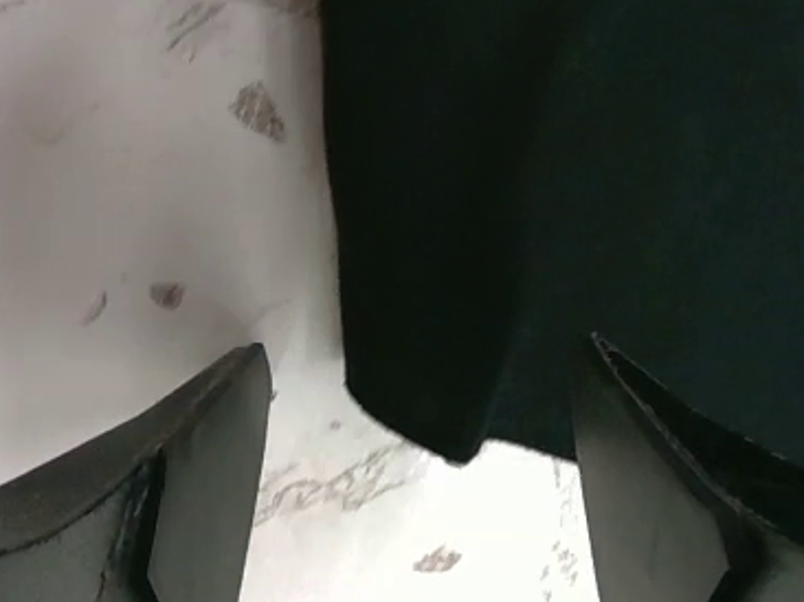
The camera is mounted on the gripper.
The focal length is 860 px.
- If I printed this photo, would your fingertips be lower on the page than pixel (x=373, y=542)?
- no
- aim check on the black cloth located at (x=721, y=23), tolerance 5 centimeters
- no
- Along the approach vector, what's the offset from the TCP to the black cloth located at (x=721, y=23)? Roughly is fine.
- approx. 6 centimeters
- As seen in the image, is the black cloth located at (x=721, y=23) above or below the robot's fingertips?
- above
